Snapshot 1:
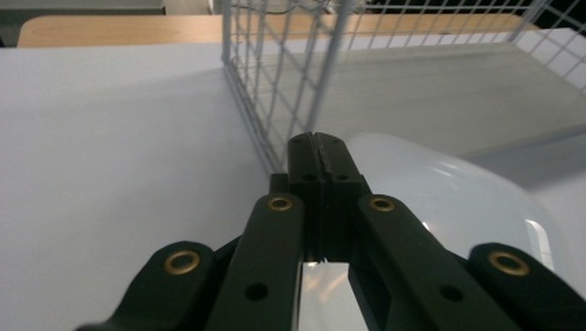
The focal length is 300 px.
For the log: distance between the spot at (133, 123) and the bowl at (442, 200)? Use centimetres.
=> 23.5 centimeters
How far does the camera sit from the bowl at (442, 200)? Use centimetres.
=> 22.4 centimeters
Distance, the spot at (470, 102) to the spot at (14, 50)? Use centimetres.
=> 40.2 centimeters
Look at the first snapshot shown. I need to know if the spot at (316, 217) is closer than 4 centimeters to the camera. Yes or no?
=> no
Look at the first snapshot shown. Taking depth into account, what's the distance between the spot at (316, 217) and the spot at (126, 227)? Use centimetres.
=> 13.0 centimeters
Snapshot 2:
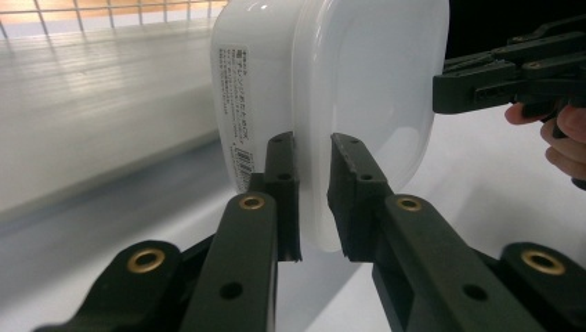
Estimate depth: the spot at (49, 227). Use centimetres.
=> 16.5 centimeters
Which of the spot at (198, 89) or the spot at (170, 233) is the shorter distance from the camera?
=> the spot at (170, 233)
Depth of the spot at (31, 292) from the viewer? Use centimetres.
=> 14.4 centimeters
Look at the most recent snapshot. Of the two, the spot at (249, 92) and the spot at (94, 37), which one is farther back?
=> the spot at (94, 37)
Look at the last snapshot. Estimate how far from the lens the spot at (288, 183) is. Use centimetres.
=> 8.3 centimeters
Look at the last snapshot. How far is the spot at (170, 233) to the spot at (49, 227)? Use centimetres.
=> 6.3 centimeters
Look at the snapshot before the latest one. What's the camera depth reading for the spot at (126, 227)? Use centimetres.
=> 16.8 centimeters
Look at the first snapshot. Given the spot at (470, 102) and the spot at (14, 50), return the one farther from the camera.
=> the spot at (470, 102)
